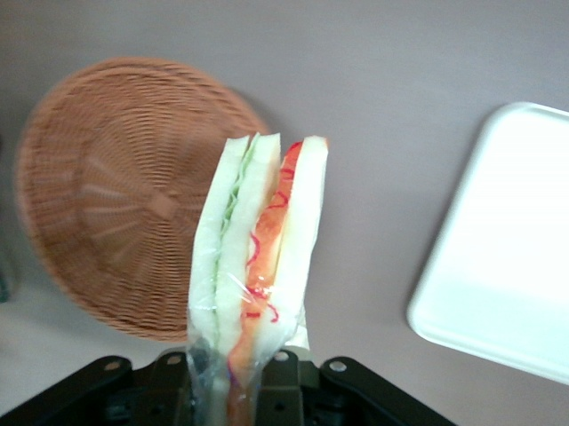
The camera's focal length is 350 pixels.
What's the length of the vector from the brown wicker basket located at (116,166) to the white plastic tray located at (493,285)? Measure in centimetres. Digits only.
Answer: 43.9
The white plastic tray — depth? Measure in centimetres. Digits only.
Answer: 37.4
